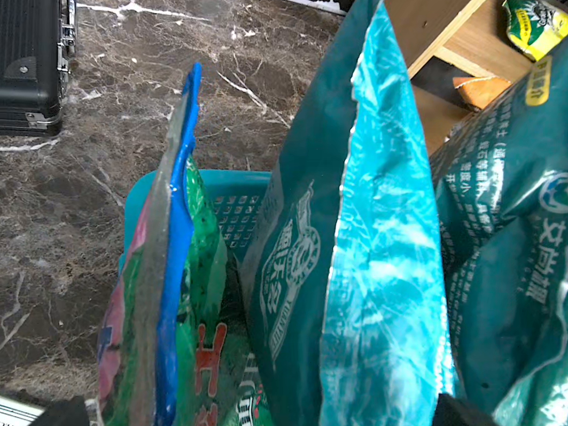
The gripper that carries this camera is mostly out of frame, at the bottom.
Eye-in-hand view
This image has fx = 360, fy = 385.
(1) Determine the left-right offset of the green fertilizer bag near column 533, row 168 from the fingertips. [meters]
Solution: 0.132 meters to the right
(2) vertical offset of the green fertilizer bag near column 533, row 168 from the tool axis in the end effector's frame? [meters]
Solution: 0.027 meters up
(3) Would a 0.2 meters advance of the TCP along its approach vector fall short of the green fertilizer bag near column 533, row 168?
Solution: no
